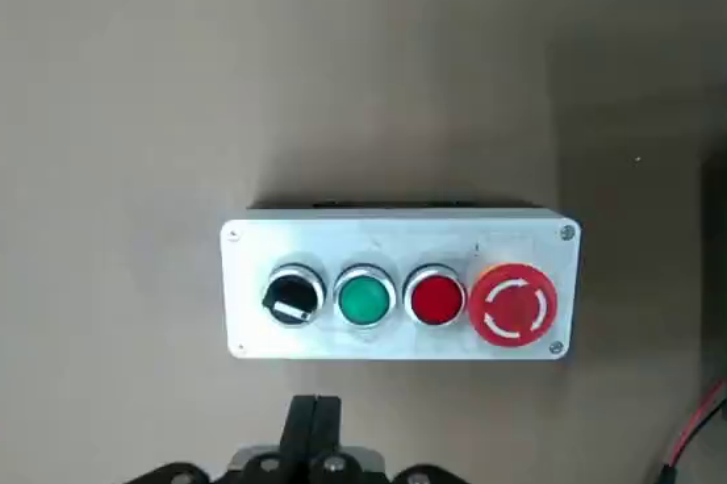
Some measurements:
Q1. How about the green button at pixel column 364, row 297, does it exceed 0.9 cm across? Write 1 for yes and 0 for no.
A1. 1

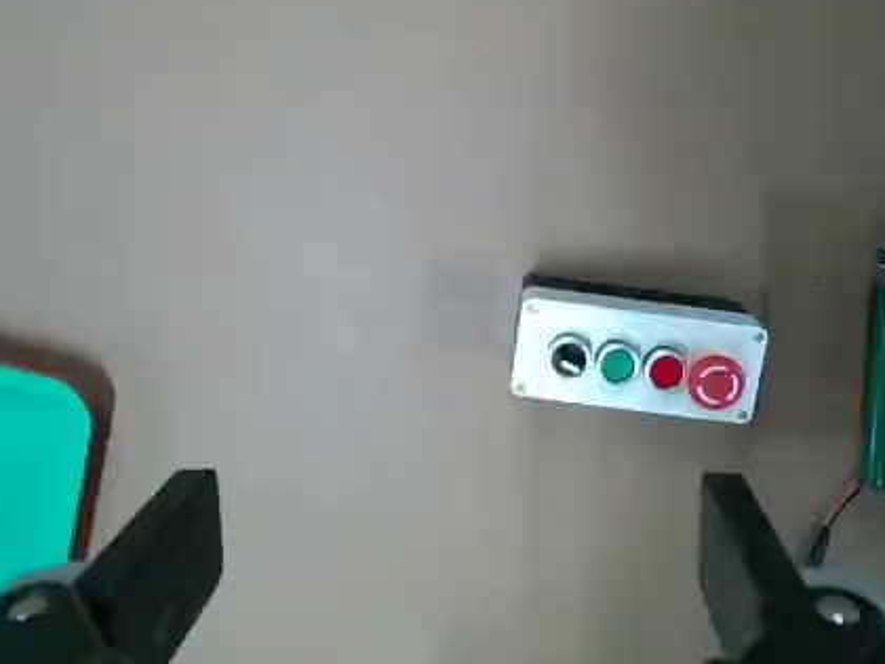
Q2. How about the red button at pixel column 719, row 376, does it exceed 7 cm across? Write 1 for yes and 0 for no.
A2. 0

